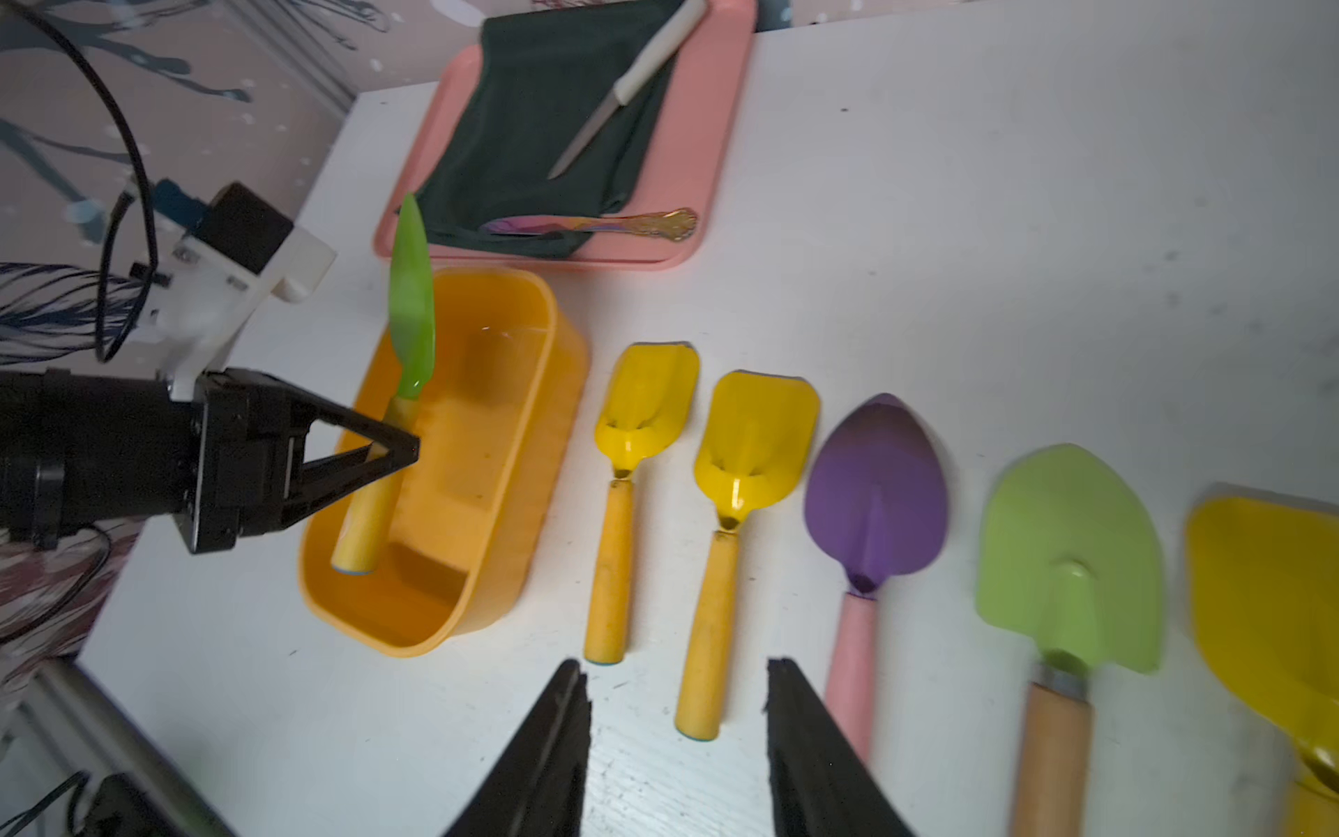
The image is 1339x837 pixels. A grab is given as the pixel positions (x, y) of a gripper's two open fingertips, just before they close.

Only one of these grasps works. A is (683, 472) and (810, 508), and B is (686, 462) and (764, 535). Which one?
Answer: B

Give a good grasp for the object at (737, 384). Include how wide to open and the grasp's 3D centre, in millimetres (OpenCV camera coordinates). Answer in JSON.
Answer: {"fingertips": [[684, 540], [787, 538]], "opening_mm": 64, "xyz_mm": [39, 71, 287]}

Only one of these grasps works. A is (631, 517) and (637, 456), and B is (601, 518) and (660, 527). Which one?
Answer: B

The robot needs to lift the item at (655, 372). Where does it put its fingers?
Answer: [[593, 499], [674, 522]]

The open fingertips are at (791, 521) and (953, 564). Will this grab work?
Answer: Yes

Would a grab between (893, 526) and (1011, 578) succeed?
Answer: No

